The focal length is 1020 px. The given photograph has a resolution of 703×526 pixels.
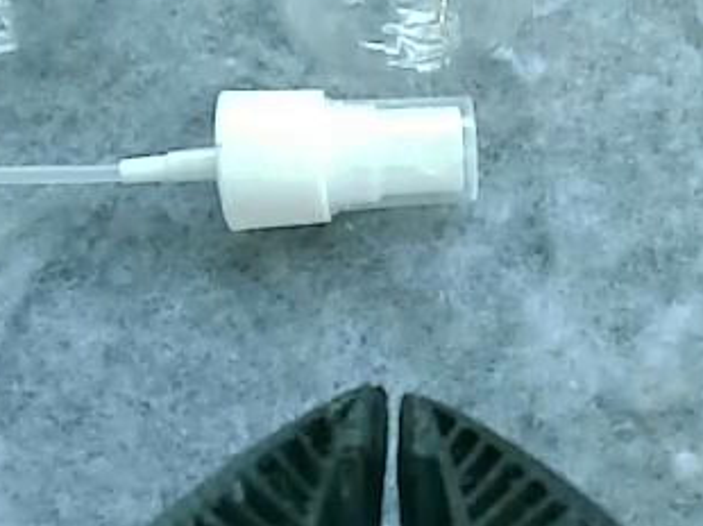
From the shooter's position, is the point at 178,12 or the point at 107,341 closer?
the point at 107,341

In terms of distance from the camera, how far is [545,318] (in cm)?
16.3

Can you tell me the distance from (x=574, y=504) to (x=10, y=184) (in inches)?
4.68

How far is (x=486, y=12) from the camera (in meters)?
0.169

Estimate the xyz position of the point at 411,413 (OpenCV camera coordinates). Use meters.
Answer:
(0.007, 0.018, 0.125)

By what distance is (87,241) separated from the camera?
0.580ft

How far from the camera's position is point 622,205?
0.556 ft

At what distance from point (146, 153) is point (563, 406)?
8.4 centimetres

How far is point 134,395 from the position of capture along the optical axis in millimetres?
166

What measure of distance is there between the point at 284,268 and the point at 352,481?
2.42 inches

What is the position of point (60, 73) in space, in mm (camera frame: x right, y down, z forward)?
(-52, -34, 191)

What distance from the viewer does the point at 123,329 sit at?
0.558ft

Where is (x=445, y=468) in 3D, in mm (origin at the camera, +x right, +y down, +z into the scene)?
(10, 22, 112)

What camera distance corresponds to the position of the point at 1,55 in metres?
0.193

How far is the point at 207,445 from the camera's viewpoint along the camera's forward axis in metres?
0.161

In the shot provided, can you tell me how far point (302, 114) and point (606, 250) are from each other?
5.5 cm

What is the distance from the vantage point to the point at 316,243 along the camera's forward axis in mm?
172

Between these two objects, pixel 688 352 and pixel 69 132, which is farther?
pixel 69 132

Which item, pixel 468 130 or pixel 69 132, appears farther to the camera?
pixel 69 132

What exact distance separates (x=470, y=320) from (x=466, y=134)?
30mm

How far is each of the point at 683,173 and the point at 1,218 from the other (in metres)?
0.116
